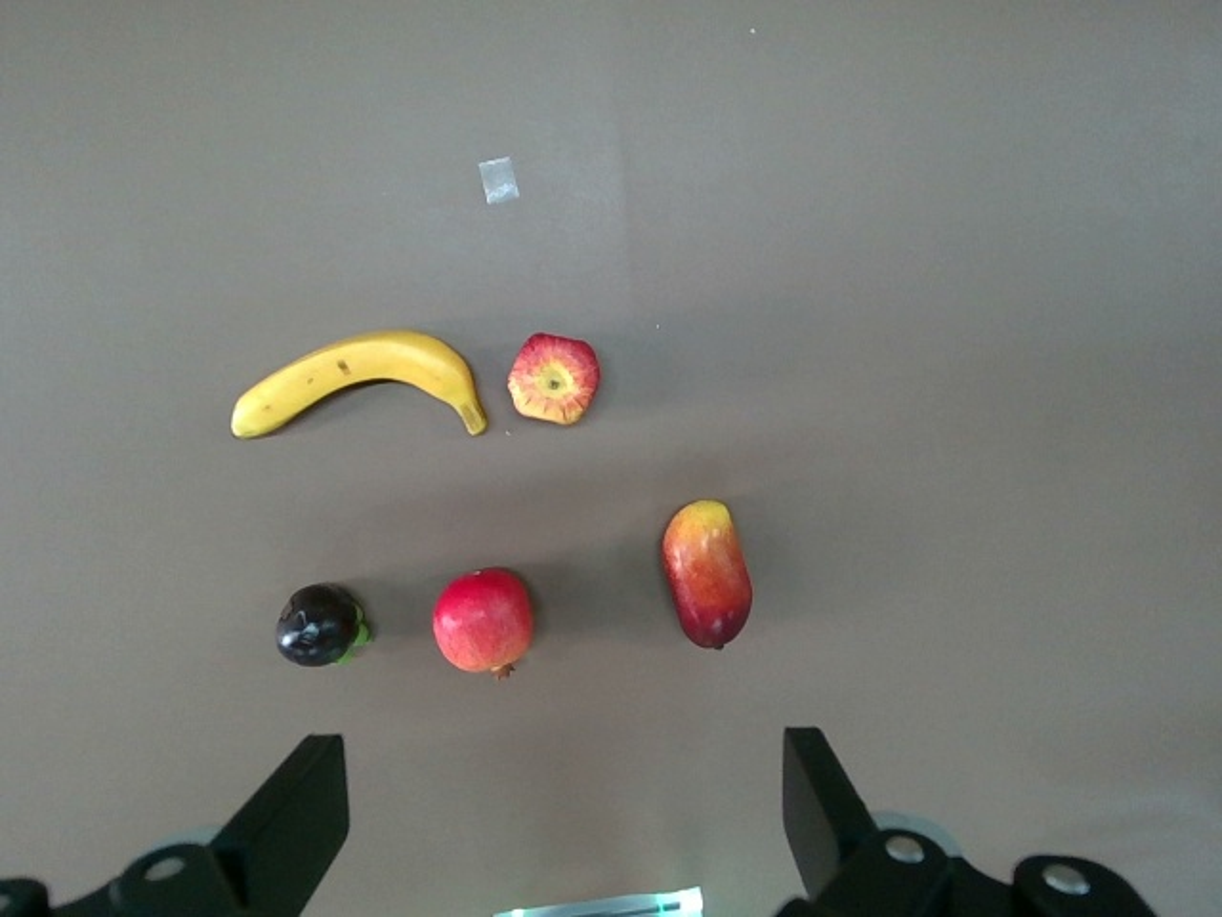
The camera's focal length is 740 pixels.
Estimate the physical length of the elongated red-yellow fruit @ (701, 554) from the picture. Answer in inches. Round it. 4 inches
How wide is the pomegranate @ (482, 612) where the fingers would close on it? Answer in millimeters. 75 millimeters
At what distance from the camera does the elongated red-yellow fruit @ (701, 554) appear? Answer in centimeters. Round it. 57 centimeters
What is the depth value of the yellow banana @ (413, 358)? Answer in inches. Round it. 21 inches
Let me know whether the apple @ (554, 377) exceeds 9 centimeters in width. no
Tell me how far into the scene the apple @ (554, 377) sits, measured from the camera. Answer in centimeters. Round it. 52 centimeters
